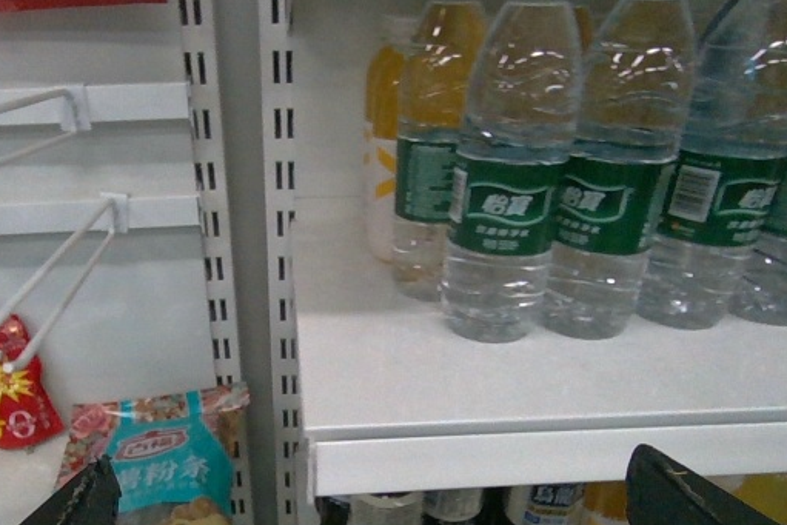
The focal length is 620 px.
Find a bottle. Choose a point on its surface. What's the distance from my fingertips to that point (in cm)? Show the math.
Where the fingertips would meet: pixel (364, 487), depth ≈ 10.0 cm
Bottle: pixel (639, 63), depth ≈ 33.3 cm
Forward = object depth - fingertip depth = 33.3 - 10.0 = 23.3 cm
Right of the fingertips ≈ 17.0 cm
Down from the fingertips ≈ -17.7 cm
Distance = √(forward² + right² + down²) = √(23.3² + 17.0² + (-17.7)²) = 33.8 cm
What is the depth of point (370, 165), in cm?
49.7
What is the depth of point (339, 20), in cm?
53.5
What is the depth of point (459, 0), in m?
0.38
